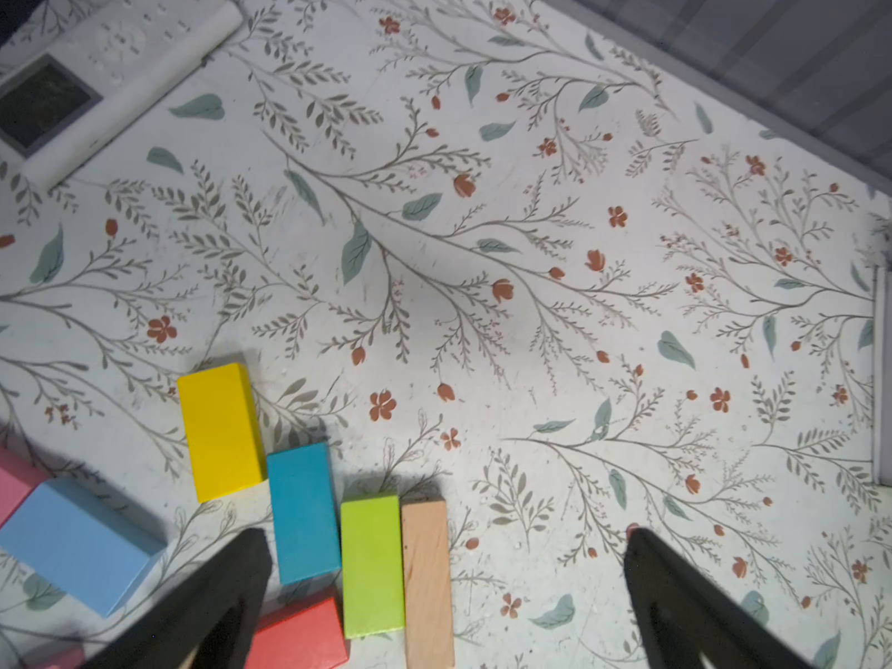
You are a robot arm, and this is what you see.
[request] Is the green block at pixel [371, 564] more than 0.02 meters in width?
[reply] yes
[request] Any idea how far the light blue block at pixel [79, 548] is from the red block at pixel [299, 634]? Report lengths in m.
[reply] roughly 0.107 meters
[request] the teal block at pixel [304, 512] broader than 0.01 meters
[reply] yes
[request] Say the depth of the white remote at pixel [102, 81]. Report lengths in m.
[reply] roughly 0.212 meters
